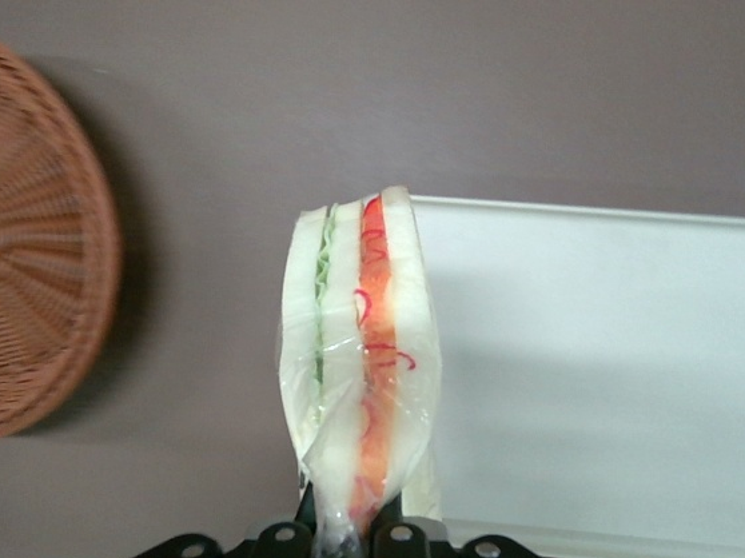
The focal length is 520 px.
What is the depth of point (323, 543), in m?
0.12
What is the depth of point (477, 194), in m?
0.37
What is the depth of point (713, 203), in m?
0.36
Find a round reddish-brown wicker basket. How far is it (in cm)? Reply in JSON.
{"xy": [42, 230], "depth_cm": 38.2}
